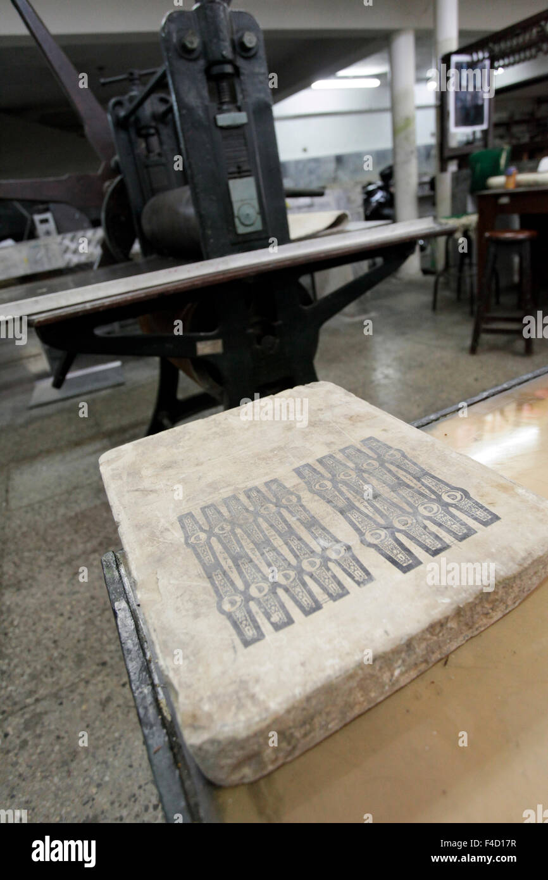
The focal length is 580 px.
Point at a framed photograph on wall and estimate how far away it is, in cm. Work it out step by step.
Pixel: (469, 94)
Opposite edges: (468, 132), (469, 56)
Size in the image = √((469 - 468)² + (132 - 56)²) = 76 px
True size ≈ 60.5 cm
Depth = focal length · true size / size in the image = 580 · 60.5 / 76 = 461.7 cm
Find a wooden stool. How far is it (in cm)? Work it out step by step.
Pixel: (526, 286)
Opposite edges: (474, 354), (514, 230)
Size in the image = √((514 - 474)² + (354 - 230)²) = 130 px
True size ≈ 71.0 cm
Depth = focal length · true size / size in the image = 580 · 71.0 / 130 = 316.8 cm
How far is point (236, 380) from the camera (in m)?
2.013
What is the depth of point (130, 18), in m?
4.342
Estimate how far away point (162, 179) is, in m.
2.745
